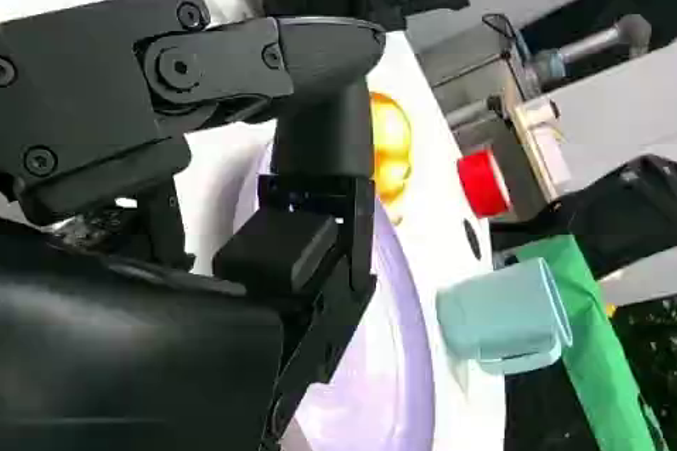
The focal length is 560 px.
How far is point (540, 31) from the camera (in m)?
2.264
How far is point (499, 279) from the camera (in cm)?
47.3
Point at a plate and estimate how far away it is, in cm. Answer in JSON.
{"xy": [397, 400], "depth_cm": 31.3}
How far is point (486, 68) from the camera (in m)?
1.813
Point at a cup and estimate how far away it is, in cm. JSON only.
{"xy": [509, 311], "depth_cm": 45.4}
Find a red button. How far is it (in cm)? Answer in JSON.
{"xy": [485, 181], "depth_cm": 74.3}
